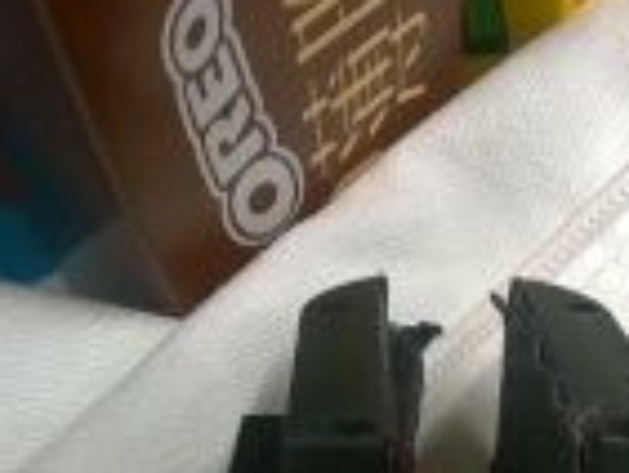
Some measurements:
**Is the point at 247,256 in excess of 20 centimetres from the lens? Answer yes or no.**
no

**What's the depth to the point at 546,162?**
12.9 centimetres

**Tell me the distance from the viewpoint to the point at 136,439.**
9.5 centimetres

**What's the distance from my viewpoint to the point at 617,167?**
13.3 centimetres

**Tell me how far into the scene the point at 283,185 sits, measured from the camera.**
12.1 centimetres

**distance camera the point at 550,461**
8.0 centimetres

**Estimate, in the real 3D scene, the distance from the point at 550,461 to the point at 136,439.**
4.0 centimetres

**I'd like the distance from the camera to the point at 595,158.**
13.2 centimetres

